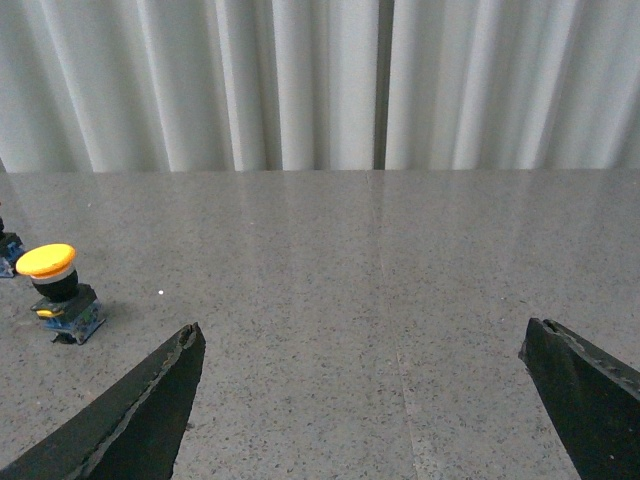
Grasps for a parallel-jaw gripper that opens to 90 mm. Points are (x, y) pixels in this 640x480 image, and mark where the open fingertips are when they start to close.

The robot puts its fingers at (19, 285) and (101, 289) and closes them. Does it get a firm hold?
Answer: Yes

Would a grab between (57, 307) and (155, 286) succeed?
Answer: No

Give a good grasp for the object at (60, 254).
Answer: [[14, 305], [100, 274]]

